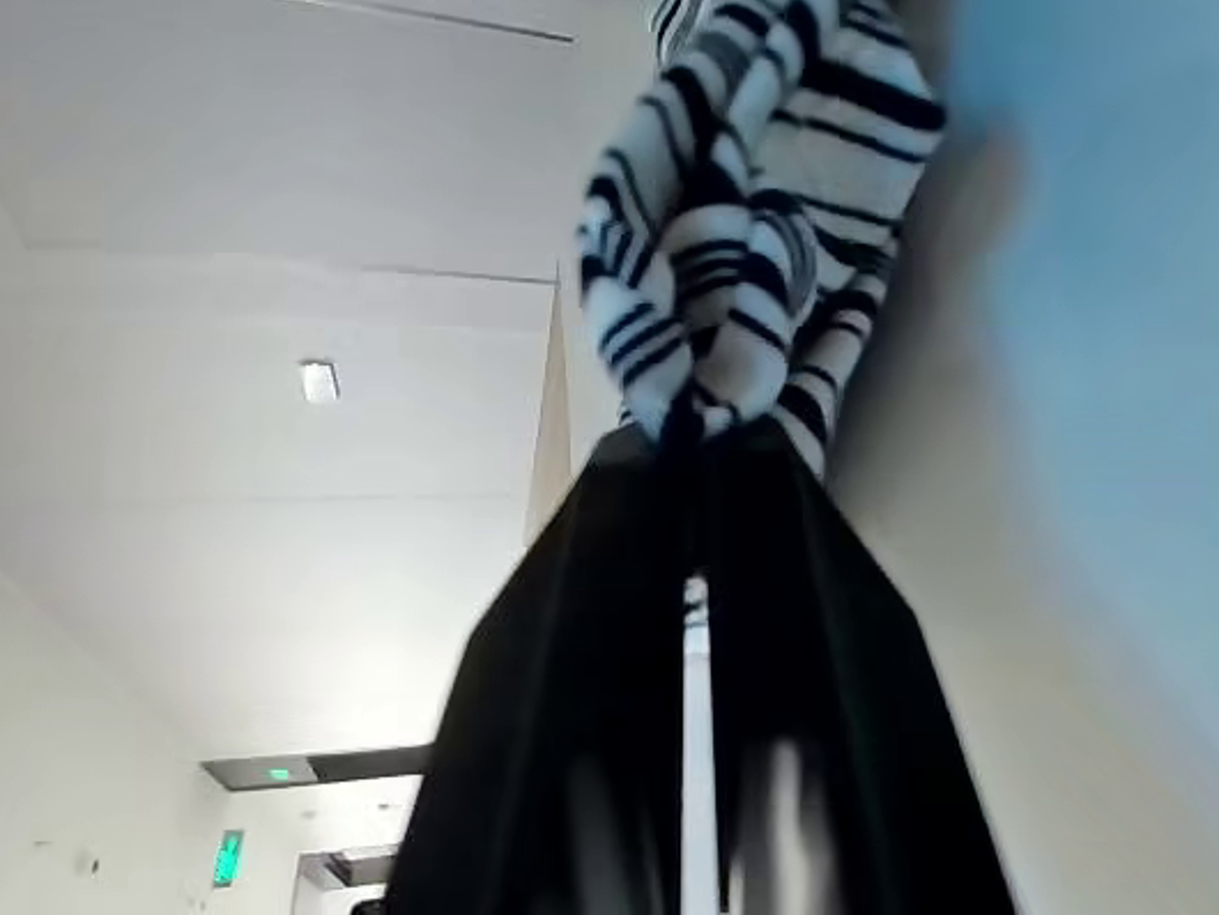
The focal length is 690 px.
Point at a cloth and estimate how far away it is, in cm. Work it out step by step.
Pixel: (815, 139)
Opposite edges: (652, 88), (917, 180)
Apparent size = sqrt((917 - 652)^2 + (180 - 88)^2) = 281 px
Physical size: about 4.4 cm
Depth = focal length * physical size / apparent size = 690 * 4.4 / 281 = 10.8 cm
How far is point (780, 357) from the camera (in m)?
0.090
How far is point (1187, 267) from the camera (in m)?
0.082
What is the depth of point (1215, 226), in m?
0.079
